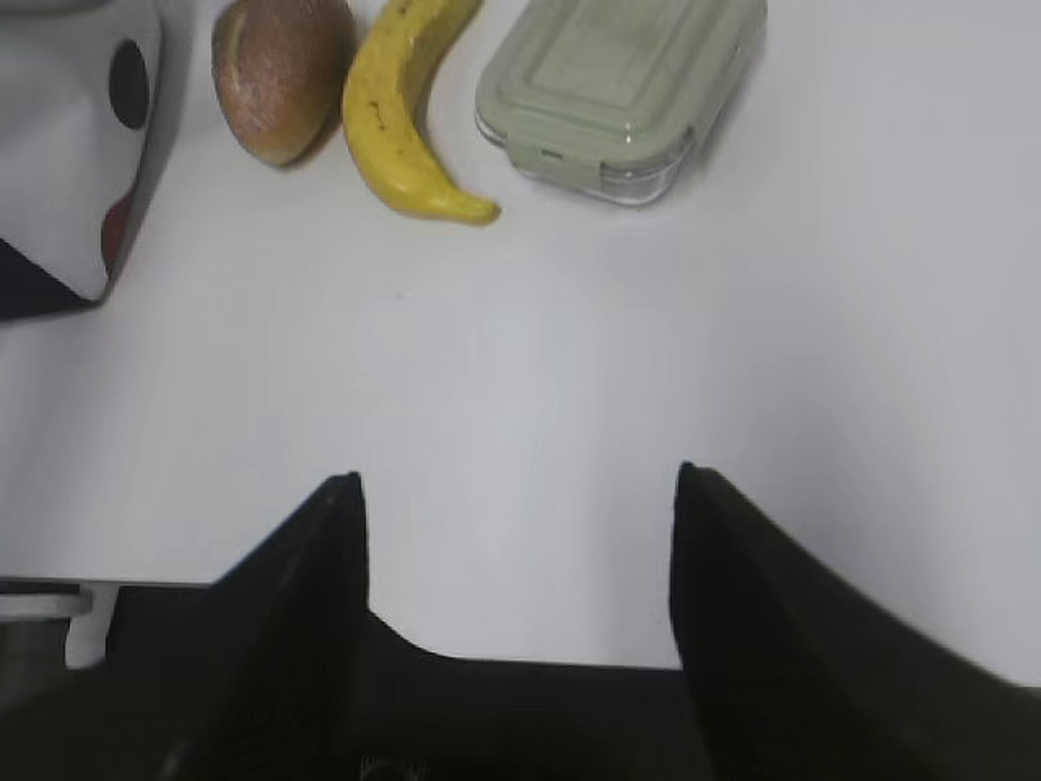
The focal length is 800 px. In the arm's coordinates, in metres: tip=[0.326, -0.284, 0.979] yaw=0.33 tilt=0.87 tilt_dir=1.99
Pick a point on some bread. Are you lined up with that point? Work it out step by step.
Bread: at (283, 52)
Where the gripper would land if lowered straight down: (565, 657)
Error right in the image ≈ -0.129 m
Error up in the image ≈ 0.289 m
Image right, in the arm's axes = (cos(yaw), sin(yaw)) = (cos(0.33), sin(0.33)) = (0.946, 0.324)
Image up, in the arm's axes = (-sin(yaw), cos(yaw)) = (-0.324, 0.946)
Move = error right × image right + error up × image up = -0.129 × (0.946, 0.324) + 0.289 × (-0.324, 0.946) = (-0.216, 0.232) m
Target = tip + move = (0.326, -0.284) + (-0.216, 0.232) = (0.110, -0.052) m
Distance to move = √((-0.216)² + 0.232²) = 0.317 m
Lined up (within 0.02 m)? 0.317 ≥ 0.02, so no
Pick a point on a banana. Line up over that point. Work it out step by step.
Banana: at (413, 33)
Where the gripper would land if lowered straight down: (565, 657)
Error right in the image ≈ -0.067 m
Error up in the image ≈ 0.313 m
Image right, in the arm's axes = (cos(yaw), sin(yaw)) = (cos(0.33), sin(0.33)) = (0.946, 0.324)
Image up, in the arm's axes = (-sin(yaw), cos(yaw)) = (-0.324, 0.946)
Move = error right × image right + error up × image up = -0.067 × (0.946, 0.324) + 0.313 × (-0.324, 0.946) = (-0.165, 0.274) m
Target = tip + move = (0.326, -0.284) + (-0.165, 0.274) = (0.161, -0.010) m
Distance to move = √((-0.165)² + 0.274²) = 0.320 m
Lined up already (within 0.02 m)? 0.320 ≥ 0.02, so no
